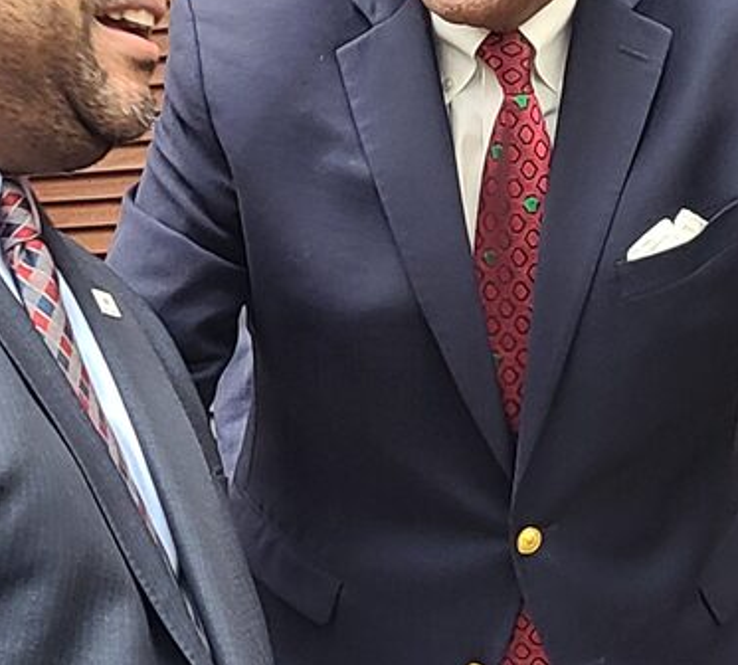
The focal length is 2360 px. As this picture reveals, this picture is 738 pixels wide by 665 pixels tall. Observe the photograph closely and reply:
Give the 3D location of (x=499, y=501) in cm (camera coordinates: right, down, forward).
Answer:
(12, 15, 215)

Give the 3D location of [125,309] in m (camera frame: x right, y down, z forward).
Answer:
(-0.17, -0.02, 1.67)

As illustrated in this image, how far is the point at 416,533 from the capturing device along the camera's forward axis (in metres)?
2.18

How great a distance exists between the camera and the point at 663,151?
217 centimetres

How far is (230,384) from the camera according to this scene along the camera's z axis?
2674 mm

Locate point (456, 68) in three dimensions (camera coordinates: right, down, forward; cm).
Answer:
(8, -25, 223)

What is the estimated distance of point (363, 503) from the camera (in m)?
2.20

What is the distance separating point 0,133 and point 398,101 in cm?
76

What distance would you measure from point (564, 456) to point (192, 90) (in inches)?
19.4

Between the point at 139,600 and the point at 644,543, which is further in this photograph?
the point at 644,543

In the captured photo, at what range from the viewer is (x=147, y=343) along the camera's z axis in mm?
1650

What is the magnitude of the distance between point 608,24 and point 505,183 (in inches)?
7.0

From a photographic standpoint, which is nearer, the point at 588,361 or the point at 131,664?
the point at 131,664

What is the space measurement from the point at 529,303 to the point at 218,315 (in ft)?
0.96

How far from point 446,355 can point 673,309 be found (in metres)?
0.21

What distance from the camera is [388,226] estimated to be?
216 centimetres

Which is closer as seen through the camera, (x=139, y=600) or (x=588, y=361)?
(x=139, y=600)

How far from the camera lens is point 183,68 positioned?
224 centimetres

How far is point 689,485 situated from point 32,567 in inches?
42.2

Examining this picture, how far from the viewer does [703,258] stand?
216cm

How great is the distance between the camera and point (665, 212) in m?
2.16
